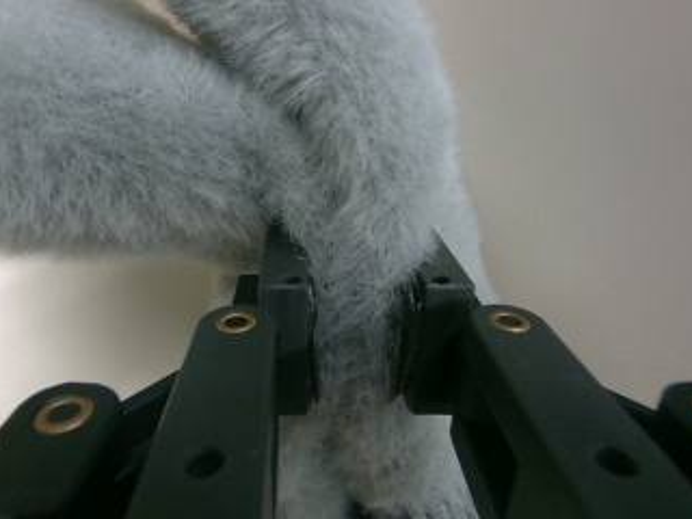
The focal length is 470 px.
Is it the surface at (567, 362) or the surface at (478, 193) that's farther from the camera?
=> the surface at (478, 193)
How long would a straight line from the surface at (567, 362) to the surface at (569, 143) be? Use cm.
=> approximately 25.5 centimeters
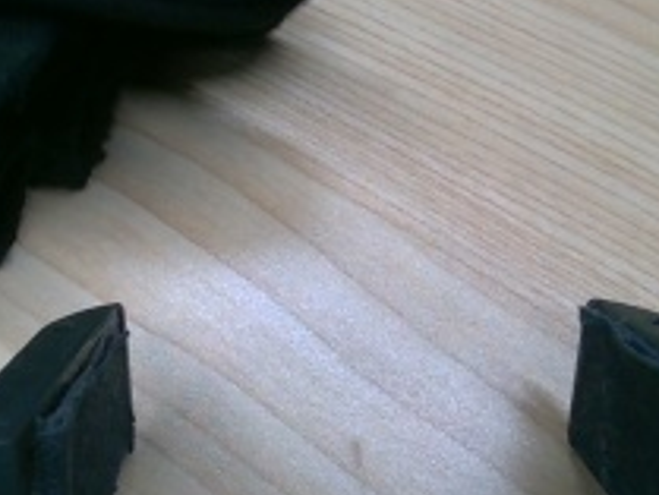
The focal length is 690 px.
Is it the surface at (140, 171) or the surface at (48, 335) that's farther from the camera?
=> the surface at (140, 171)
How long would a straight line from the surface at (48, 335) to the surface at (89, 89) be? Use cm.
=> approximately 6.6 centimeters
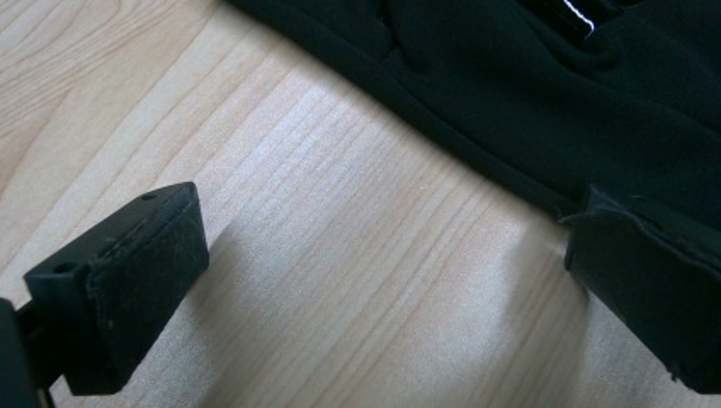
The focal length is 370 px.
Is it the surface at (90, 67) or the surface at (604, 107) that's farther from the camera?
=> the surface at (90, 67)
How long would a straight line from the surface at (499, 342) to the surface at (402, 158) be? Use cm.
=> approximately 5.4 centimeters
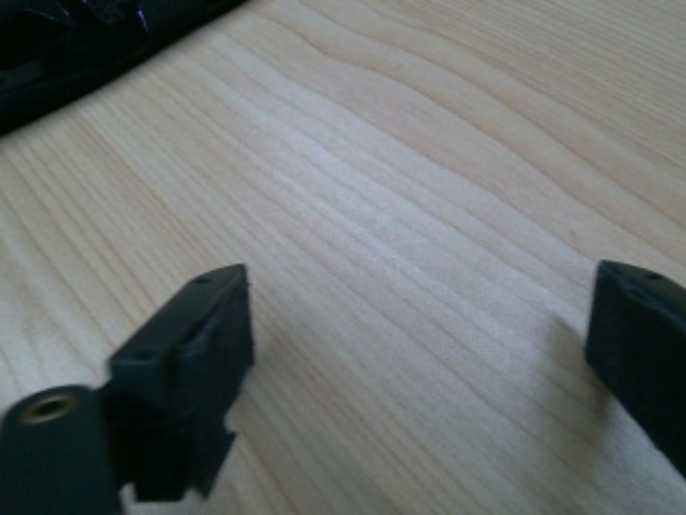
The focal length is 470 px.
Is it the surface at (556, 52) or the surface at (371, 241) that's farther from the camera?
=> the surface at (556, 52)
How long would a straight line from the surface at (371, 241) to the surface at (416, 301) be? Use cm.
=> approximately 2.0 centimeters
